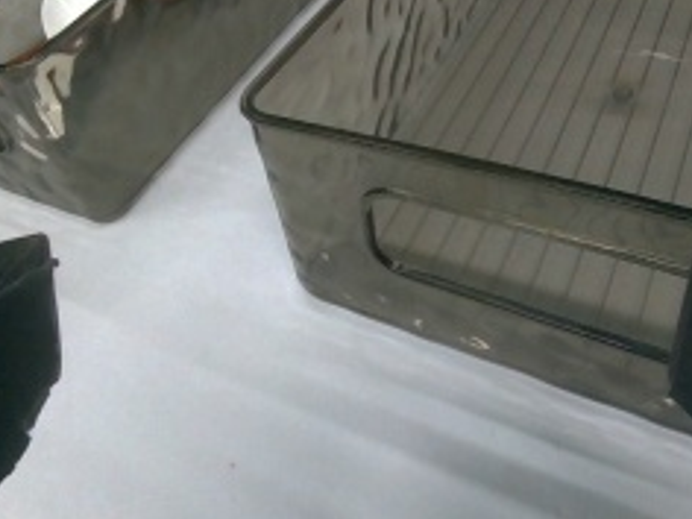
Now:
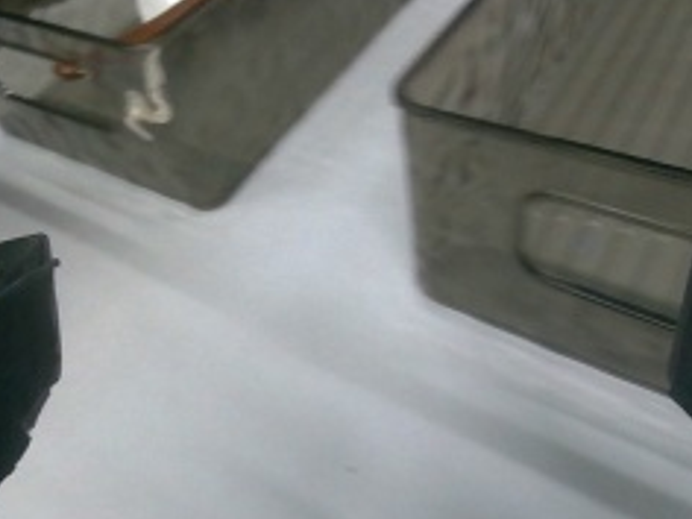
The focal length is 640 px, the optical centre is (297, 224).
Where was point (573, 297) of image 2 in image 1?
[428, 286]
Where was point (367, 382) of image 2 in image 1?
[252, 380]
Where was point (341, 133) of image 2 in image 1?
[238, 140]
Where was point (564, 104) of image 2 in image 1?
[445, 102]
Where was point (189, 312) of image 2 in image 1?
[85, 324]
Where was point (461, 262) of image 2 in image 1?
[330, 259]
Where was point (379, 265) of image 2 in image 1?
[268, 266]
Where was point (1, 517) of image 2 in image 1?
out of view
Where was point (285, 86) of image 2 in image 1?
[179, 97]
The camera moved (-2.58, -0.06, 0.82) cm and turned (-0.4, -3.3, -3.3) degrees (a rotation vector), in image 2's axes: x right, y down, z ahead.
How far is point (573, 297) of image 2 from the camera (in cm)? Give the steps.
In image 1: (428, 286)
Lens distortion: small
Corrected for the turn = (428, 286) rotated by (0.4, 3.3, 3.3) degrees = (463, 291)
Shift in x = 463 - 573 = -110 px
Pixels from centre = 463 - 297 = 166 px
Depth = (focal length * move right - pixels from centre * move ahead) / shift = (640 * (-2.58) - 166 * 0.82) / (-110) = (-1651.2 - 136.12) / (-110) = -1787.32 / (-110) = 16.2 cm
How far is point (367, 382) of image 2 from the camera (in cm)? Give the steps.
In image 1: (252, 380)
Lens distortion: small
Corrected for the turn = (252, 380) rotated by (0.4, 3.3, 3.3) degrees = (280, 373)
Shift in x = 280 - 367 = -87 px
Pixels from centre = 280 - 297 = -17 px
Depth = (focal length * move right - pixels from centre * move ahead) / shift = (640 * (-2.58) - (-17) * 0.82) / (-87) = (-1651.2 - (-13.94)) / (-87) = -1637.26 / (-87) = 18.8 cm
